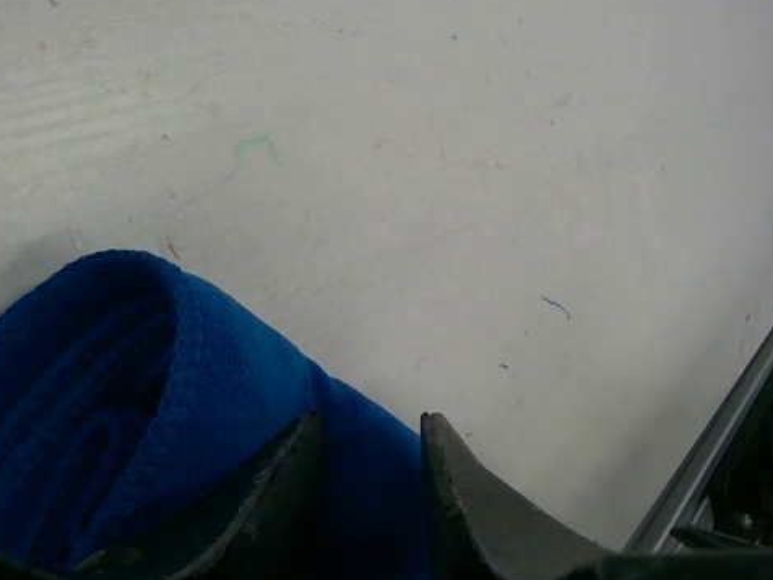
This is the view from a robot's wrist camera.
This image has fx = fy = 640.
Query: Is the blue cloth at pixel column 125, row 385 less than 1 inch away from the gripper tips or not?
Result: no
